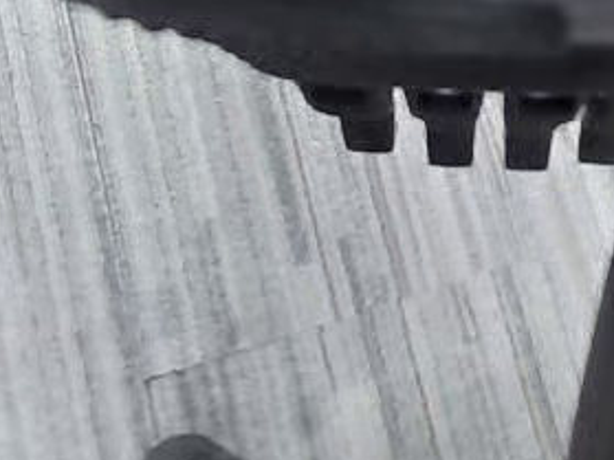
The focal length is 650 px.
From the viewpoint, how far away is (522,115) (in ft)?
0.399

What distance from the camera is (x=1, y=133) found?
562 millimetres

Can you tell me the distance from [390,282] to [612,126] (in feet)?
1.492

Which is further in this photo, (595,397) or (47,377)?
(47,377)

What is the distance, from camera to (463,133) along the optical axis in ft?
0.458

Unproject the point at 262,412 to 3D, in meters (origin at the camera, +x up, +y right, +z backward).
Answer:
(-0.143, -0.031, -0.553)

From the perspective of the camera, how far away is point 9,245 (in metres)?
0.556

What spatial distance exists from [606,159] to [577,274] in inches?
19.13

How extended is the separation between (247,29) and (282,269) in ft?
1.632

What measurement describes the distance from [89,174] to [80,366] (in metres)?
0.142

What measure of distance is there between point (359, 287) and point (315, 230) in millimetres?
60

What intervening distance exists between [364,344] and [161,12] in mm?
514

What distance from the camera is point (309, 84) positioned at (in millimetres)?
103

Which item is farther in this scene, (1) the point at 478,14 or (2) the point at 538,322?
(2) the point at 538,322

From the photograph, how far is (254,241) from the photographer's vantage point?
562 mm

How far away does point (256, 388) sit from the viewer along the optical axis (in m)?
0.555

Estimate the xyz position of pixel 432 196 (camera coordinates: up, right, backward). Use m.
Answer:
(0.028, 0.108, -0.572)

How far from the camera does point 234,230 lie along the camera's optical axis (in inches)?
22.12

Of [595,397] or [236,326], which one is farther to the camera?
[236,326]

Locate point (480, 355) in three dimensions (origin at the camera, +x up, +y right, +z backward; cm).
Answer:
(-11.1, 15.0, -56.5)

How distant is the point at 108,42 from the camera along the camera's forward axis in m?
0.570
